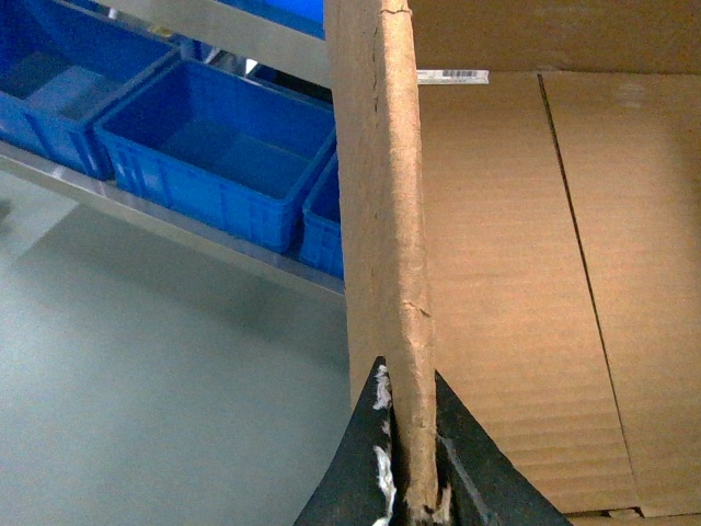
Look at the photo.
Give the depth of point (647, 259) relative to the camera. About 0.287 m.
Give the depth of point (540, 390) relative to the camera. About 0.254 m.
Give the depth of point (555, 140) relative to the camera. About 0.310 m.
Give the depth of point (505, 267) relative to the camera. About 0.278 m.
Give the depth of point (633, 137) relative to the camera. About 0.315 m.
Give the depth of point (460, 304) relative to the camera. About 0.268 m.
